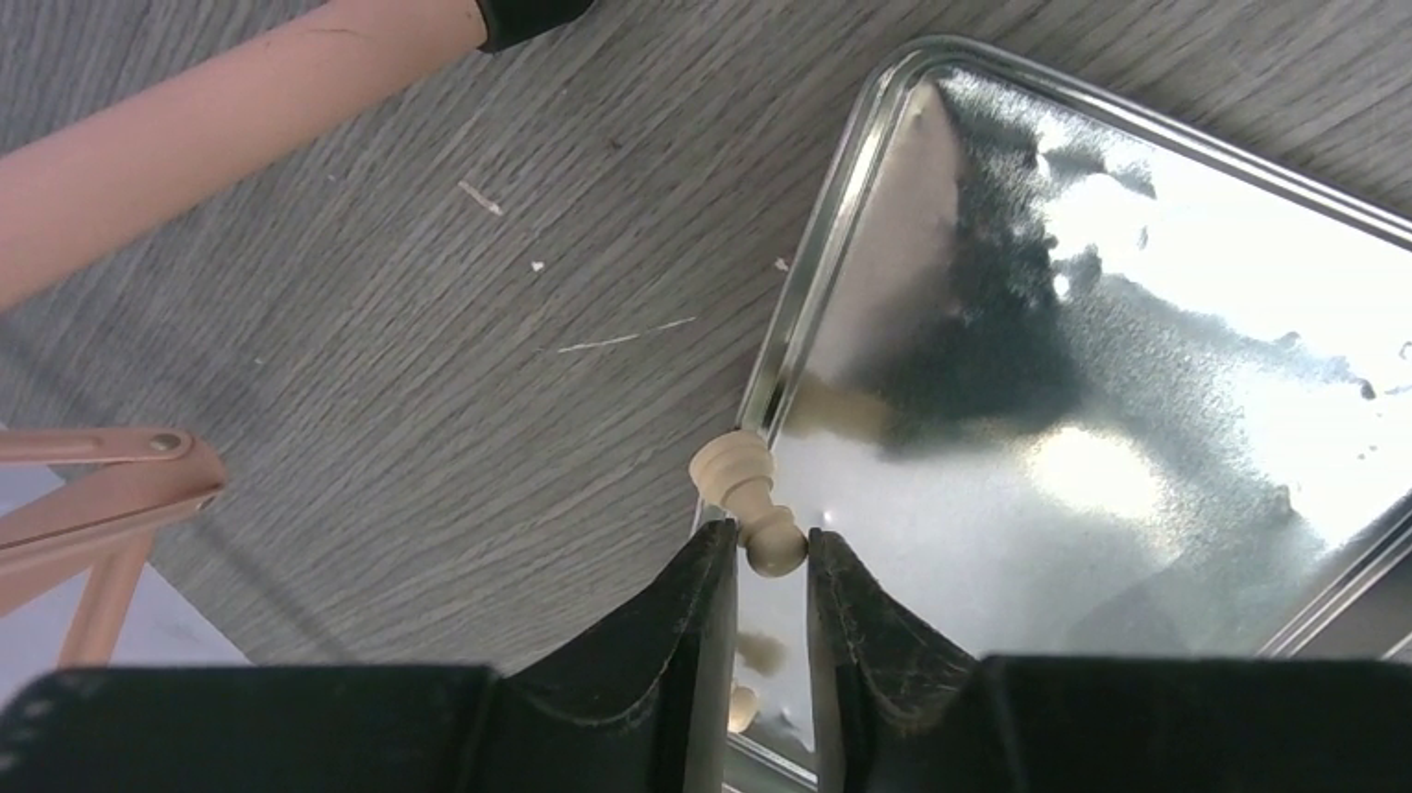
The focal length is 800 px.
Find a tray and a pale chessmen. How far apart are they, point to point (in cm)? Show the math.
Tray: pixel (1154, 395), depth: about 13.9 cm
Pale chessmen: pixel (731, 465), depth: about 15.4 cm
Difference in the image plane: about 7.6 cm
Depth difference = 15.4 - 13.9 = 1.5 cm
Distance = sqrt(difference in the image plane^2 + depth difference^2) = sqrt(7.6^2 + 1.5^2) = 7.7 cm
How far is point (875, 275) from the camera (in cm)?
14.6
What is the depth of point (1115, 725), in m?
0.03
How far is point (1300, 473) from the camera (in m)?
0.14
